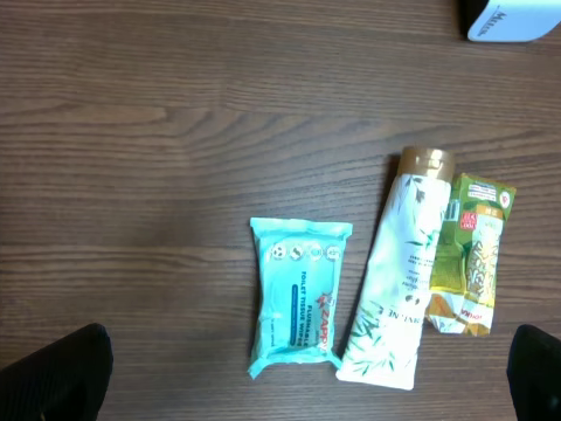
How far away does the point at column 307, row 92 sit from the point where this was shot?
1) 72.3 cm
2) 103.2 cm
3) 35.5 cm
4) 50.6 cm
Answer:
3) 35.5 cm
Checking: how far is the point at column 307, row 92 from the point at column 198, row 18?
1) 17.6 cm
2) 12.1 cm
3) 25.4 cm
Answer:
2) 12.1 cm
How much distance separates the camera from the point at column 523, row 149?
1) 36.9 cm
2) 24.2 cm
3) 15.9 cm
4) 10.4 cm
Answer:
1) 36.9 cm
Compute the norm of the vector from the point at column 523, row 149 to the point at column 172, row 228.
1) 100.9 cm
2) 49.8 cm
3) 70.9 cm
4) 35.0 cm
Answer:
4) 35.0 cm
